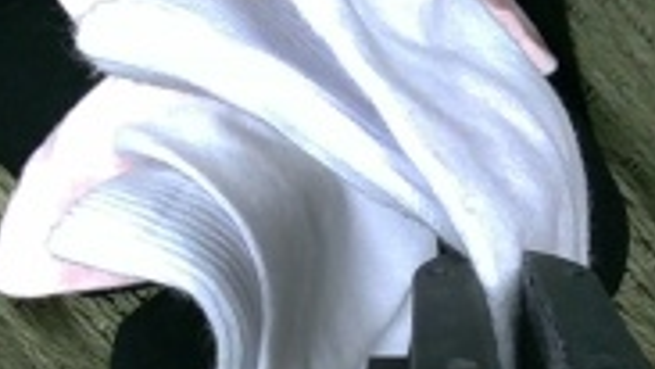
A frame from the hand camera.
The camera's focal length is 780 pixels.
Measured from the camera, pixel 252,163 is 21.0 cm away.
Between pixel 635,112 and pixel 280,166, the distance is 12.4 cm.
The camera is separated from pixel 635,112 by 25.5 cm.
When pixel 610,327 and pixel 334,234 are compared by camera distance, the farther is pixel 334,234.
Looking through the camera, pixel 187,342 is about 25.4 cm away.
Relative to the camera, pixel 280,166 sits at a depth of 21.5 cm.
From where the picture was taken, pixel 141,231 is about 17.9 cm away.
